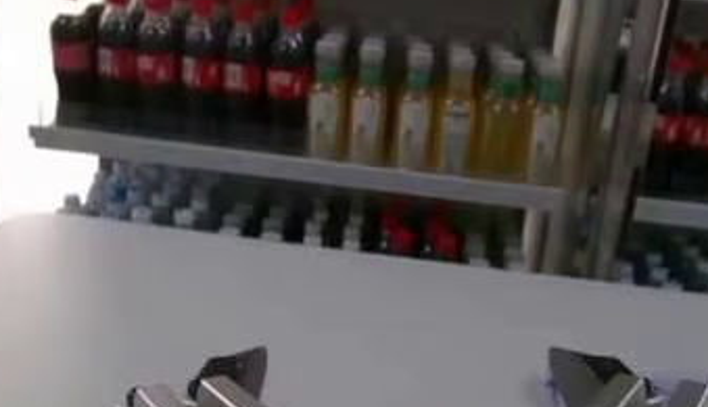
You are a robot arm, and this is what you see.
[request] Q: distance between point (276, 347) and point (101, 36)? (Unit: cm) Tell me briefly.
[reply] Around 83.0 cm.
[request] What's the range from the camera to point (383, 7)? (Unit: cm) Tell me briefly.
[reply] It's roughly 139.8 cm from the lens.
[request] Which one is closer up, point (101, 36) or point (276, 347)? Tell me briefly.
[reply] That would be point (276, 347).
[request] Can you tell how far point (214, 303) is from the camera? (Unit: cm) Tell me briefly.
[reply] 51.1 cm.
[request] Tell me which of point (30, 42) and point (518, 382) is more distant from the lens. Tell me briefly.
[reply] Point (30, 42) lies farther out.
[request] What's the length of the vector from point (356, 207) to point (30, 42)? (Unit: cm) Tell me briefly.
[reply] It's about 98.5 cm.
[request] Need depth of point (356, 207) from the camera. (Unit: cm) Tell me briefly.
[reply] About 134.9 cm from the camera.
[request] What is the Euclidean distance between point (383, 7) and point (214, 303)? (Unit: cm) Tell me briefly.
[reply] They're about 101.8 cm apart.
